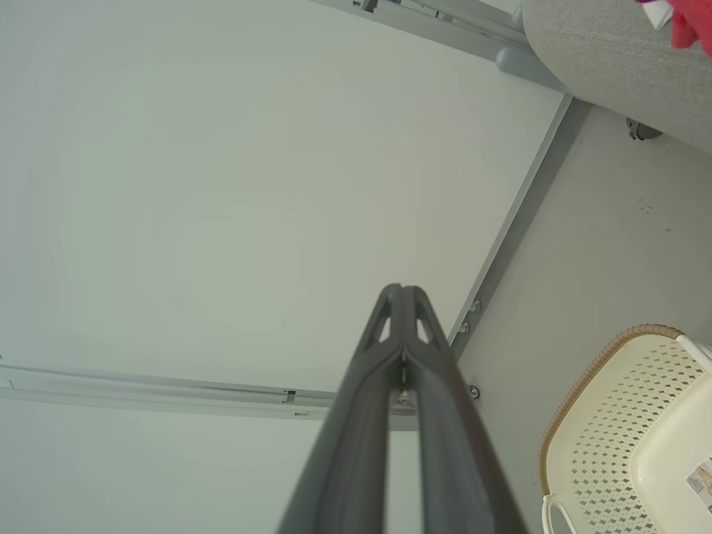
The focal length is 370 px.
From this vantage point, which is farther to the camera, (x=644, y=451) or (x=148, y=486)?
(x=148, y=486)

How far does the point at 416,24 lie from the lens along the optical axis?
651 millimetres

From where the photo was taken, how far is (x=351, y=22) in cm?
65.3

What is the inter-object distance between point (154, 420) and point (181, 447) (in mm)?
117

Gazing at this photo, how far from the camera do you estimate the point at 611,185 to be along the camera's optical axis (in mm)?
647

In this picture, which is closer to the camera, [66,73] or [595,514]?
[595,514]

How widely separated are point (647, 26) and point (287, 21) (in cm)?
59.4

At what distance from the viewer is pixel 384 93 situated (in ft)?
2.334

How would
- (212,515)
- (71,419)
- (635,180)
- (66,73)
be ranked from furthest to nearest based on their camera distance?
(71,419) > (212,515) > (66,73) > (635,180)

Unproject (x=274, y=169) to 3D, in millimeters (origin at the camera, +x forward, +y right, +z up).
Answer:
(792, -167, 204)

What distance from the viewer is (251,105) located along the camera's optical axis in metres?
0.726

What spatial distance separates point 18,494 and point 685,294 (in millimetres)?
1387

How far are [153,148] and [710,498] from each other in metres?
1.067

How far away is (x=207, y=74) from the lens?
69.8cm

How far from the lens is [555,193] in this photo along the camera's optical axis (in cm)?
80.7

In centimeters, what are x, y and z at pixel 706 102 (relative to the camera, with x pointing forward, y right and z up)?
(19.8, 21.3, 10.2)

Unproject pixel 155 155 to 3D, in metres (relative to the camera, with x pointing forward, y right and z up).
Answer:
(0.773, -0.398, 0.222)

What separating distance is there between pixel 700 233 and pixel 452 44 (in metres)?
0.517

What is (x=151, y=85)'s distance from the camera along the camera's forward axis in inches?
27.82

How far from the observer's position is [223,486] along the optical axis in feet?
2.829

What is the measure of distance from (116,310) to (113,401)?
260 millimetres

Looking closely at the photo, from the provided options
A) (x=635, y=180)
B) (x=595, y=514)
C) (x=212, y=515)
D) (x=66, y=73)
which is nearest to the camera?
(x=595, y=514)
